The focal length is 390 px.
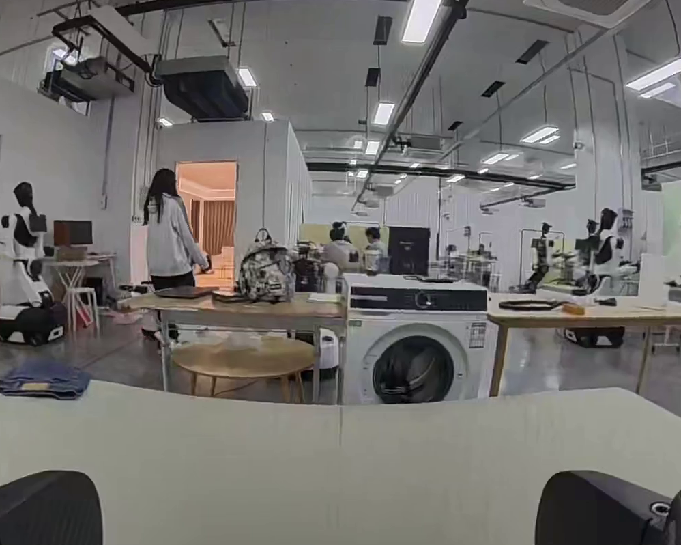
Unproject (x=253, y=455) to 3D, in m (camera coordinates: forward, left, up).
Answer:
(0.730, 0.175, -0.376)

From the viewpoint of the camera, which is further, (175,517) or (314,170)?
(314,170)

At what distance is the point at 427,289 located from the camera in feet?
4.982

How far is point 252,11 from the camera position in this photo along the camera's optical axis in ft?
19.378

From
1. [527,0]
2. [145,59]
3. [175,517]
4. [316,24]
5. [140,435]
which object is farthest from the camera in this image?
[316,24]

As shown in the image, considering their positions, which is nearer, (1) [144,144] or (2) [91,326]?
(2) [91,326]

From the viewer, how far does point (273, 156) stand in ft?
20.757

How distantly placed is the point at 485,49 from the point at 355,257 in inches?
207.42

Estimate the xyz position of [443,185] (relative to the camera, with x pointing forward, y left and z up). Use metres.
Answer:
(8.297, -2.276, 1.918)

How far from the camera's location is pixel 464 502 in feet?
1.929

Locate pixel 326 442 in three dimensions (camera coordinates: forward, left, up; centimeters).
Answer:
(81.3, 2.8, -37.9)

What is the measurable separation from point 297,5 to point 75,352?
251.60 inches

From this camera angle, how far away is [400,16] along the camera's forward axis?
6.168 metres

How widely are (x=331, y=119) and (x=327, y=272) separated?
6851mm

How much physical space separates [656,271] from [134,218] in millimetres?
6420

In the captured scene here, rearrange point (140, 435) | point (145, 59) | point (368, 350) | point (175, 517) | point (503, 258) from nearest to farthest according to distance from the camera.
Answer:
1. point (175, 517)
2. point (140, 435)
3. point (368, 350)
4. point (145, 59)
5. point (503, 258)

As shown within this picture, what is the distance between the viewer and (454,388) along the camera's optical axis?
1572mm

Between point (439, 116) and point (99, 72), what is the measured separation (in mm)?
7515

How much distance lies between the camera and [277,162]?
634.1 cm

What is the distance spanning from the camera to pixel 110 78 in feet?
14.799

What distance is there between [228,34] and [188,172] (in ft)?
9.886

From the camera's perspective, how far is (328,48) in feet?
24.322

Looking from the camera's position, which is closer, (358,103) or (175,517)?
(175,517)
